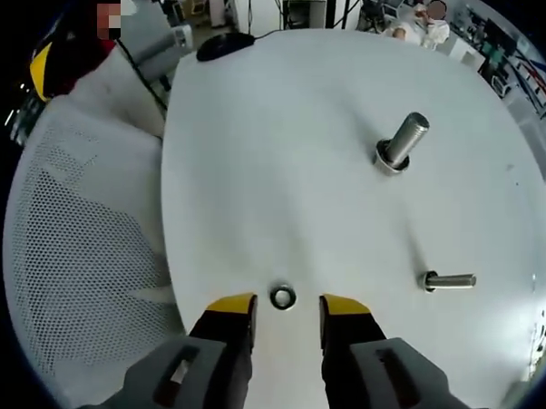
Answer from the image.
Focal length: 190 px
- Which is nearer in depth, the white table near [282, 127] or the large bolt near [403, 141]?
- the large bolt
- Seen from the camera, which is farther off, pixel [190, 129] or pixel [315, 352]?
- pixel [190, 129]
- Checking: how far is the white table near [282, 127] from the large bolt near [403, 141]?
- approx. 4.5 in
